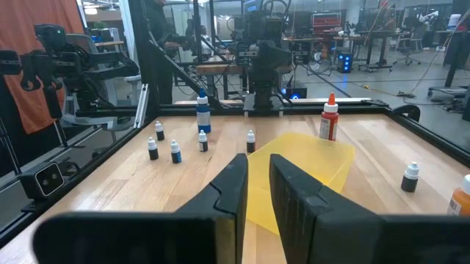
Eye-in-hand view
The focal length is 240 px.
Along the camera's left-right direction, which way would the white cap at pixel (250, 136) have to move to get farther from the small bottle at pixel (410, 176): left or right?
left

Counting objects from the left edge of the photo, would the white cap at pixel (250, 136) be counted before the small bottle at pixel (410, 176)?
yes

